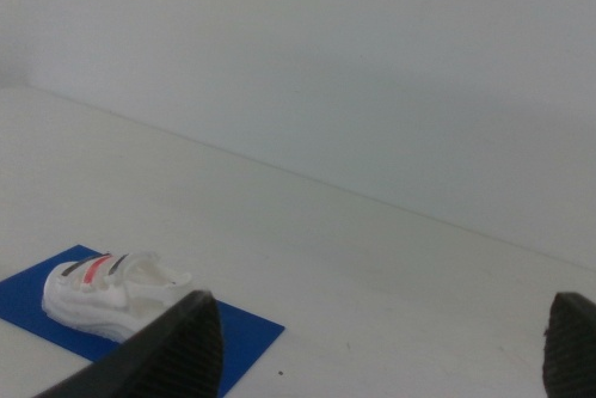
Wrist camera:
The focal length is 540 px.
To line up with the shoe at pixel x=105, y=291, the gripper must shift left.
